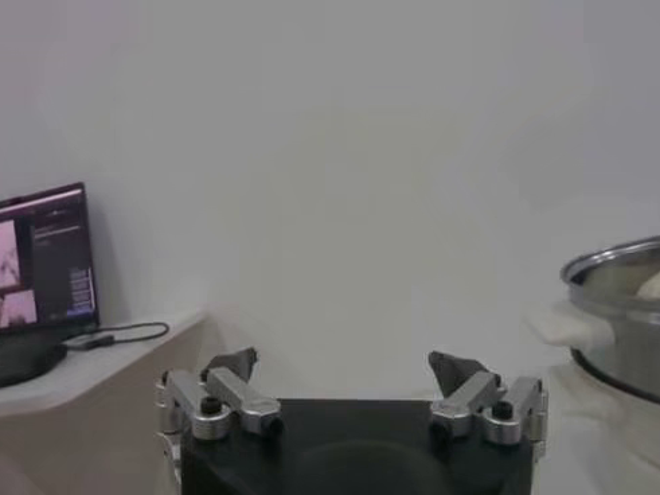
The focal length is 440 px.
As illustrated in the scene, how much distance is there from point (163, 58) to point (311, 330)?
53.1 centimetres

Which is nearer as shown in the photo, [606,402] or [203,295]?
[606,402]

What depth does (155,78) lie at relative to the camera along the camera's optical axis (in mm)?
765

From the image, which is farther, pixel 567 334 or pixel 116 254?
pixel 116 254

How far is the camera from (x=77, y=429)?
83.9 centimetres

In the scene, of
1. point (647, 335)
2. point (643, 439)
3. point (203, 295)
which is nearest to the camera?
point (647, 335)

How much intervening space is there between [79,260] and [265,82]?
44.5cm

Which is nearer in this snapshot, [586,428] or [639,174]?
[586,428]

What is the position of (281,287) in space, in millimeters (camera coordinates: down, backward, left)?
(66, -743, 82)

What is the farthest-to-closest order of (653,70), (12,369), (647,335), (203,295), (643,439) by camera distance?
(203,295), (653,70), (12,369), (643,439), (647,335)

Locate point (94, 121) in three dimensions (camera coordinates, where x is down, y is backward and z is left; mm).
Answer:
(-227, -792, 425)

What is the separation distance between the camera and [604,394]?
34.3 cm

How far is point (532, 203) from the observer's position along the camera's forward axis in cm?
66.0

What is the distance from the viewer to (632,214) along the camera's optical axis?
2.081 feet

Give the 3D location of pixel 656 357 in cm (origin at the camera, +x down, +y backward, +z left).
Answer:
(7.3, -29.4, -21.9)

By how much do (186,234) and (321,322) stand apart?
0.922 feet

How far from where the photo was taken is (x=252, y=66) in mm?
731

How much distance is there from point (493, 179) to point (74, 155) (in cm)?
73.2

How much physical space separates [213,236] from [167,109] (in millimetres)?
234

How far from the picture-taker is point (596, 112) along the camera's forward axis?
0.635 m

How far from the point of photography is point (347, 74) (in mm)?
702

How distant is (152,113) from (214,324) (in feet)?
1.260

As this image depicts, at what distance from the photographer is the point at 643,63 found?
618 millimetres
